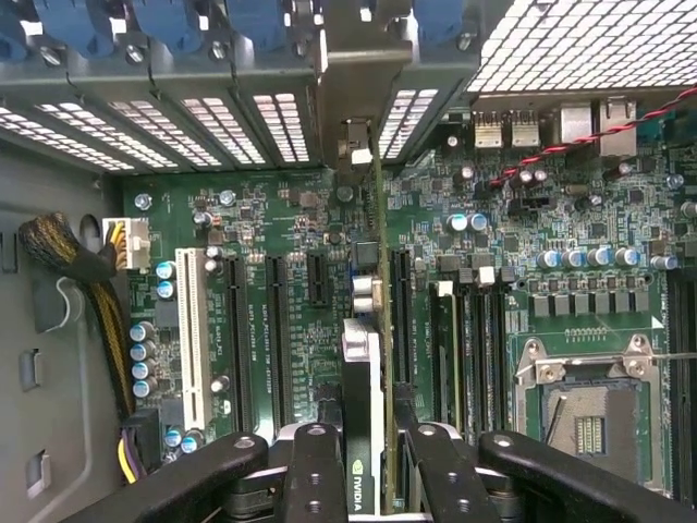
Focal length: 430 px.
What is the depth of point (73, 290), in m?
0.17
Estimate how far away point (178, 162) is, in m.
0.19
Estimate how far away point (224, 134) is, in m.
0.15
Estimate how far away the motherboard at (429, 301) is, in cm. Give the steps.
Physical size ≈ 27.9 cm
Edge pixels: (129, 281), (670, 318)
Apparent size = √((670 − 129)² + (318 − 281)²) = 542 px
Distance from the camera = focal length × physical size / apparent size = 430 × 27.9 / 542 = 22.1 cm
